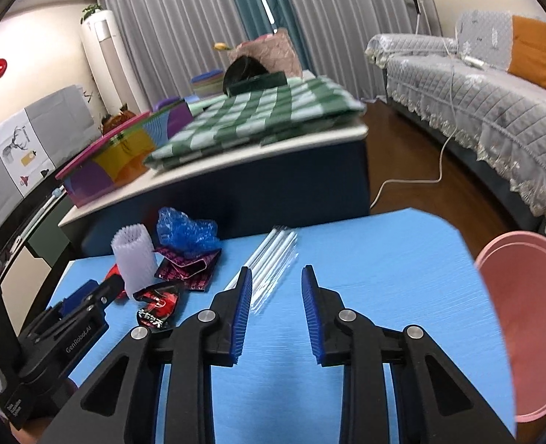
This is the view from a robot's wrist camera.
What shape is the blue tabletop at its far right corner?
The corner is rounded.
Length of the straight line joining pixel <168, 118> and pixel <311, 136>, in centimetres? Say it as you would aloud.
Thirty centimetres.
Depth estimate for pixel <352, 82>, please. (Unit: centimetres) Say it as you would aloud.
One hundred sixty-three centimetres.
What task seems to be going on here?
Probably picking up or sorting small items.
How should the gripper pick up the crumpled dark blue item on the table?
Pinch it gently from above.
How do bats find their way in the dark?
Many bats make high-pitched sounds and listen for the echoes.
